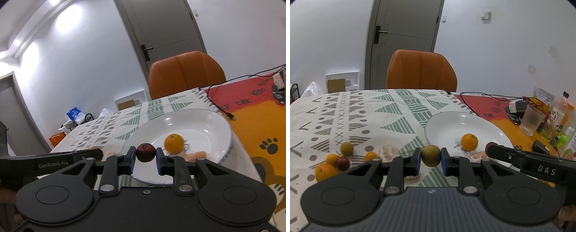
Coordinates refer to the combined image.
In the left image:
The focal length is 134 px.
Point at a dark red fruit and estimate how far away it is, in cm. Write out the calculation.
Location: (146, 152)
Endpoints: (146, 142), (146, 162)
Size in pixels = 162 - 142 = 20 px
Physical size ≈ 2.0 cm
Depth = focal length · physical size / size in pixels = 134 · 2.0 / 20 = 13.4 cm
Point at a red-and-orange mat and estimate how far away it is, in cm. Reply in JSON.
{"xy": [259, 125], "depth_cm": 21.4}
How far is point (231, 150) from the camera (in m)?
0.190
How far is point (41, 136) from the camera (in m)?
2.104
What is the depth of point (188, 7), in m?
1.218
